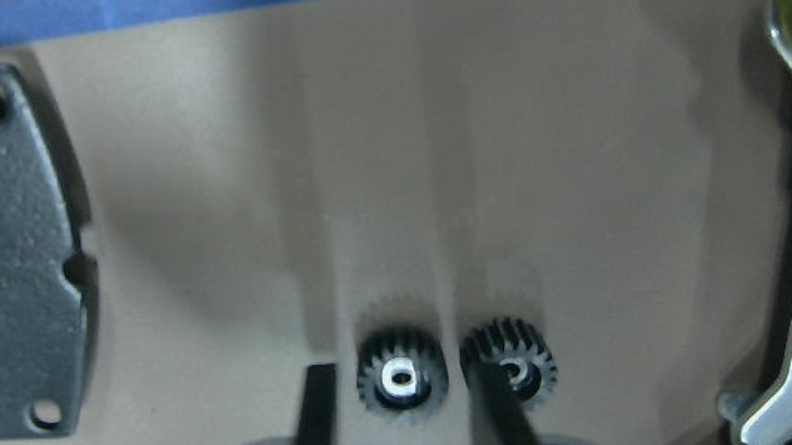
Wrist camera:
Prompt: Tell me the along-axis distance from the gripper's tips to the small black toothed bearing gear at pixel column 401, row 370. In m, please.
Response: About 0.007 meters.

